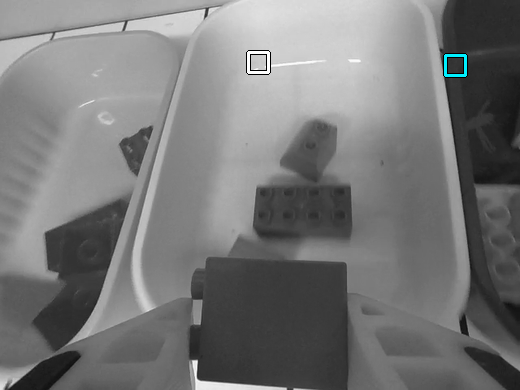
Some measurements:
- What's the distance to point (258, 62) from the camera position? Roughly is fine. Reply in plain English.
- Looking through the camera, point (258, 62) is about 278 millimetres away.
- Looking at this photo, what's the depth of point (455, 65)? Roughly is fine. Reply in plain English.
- The distance between the lens and point (455, 65) is 178 millimetres.
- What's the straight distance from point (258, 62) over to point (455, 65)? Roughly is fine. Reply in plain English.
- From point (258, 62) to point (455, 65) it is 156 millimetres.
